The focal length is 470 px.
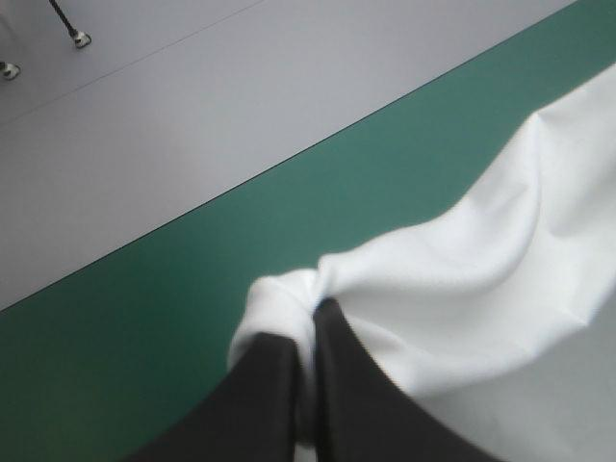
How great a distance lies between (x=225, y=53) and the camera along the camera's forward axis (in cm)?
80.0

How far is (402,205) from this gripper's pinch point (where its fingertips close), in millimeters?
465

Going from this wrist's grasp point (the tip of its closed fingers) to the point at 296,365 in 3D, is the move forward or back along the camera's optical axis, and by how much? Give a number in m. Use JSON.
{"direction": "back", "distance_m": 0.025}

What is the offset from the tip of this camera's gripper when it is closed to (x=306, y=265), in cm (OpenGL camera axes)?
(0.1, -3.5, -42.2)

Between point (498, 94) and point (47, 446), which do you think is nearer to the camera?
point (47, 446)

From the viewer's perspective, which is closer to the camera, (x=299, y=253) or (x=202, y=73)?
(x=299, y=253)

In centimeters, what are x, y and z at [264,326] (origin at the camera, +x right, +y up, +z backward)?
(-0.8, -2.5, -9.9)

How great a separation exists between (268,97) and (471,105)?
0.955 ft

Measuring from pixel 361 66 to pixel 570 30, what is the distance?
11.91 inches

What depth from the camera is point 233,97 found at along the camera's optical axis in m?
0.734

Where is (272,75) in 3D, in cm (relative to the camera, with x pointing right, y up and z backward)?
(-4.9, 20.7, -74.8)

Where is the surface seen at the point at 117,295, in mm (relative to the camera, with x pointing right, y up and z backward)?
(-217, -104, -559)

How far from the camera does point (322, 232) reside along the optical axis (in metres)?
0.565

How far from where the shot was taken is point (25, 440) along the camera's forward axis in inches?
18.72

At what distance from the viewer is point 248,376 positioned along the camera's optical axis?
3.19 inches

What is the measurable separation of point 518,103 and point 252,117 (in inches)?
14.35

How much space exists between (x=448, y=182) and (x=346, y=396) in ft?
1.750

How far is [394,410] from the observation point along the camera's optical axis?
0.233ft

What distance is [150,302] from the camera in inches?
21.51

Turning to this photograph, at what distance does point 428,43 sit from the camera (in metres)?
0.734

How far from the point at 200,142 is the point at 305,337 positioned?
0.622 meters

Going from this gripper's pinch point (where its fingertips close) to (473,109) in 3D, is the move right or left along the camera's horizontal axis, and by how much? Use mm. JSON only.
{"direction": "right", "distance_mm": 224}

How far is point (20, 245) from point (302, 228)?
37.8 centimetres

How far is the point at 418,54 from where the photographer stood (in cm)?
72.3

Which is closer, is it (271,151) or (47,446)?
(47,446)
